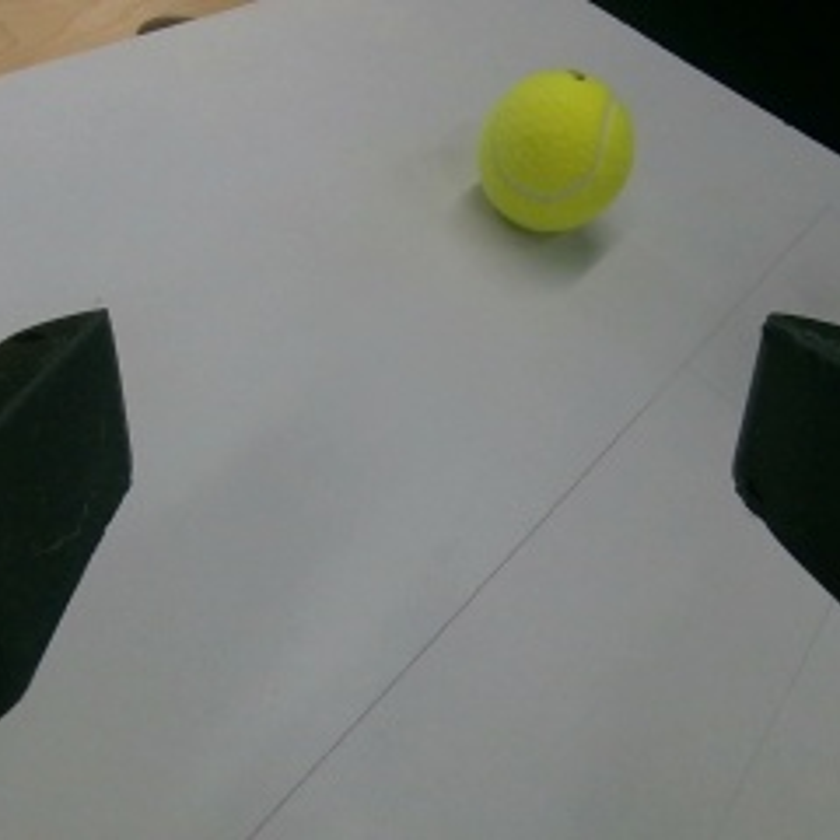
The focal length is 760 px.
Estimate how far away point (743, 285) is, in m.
0.36
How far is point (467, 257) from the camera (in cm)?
32.9
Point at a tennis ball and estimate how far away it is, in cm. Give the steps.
Location: (558, 131)
Opposite edges: (556, 71), (556, 229)
Size in pixels = 229 - 71 = 158 px
Actual size ~ 6.3 cm
Distance = focal length * actual size / size in pixels = 760 * 6.3 / 158 = 30.3 cm
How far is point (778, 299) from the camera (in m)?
0.36
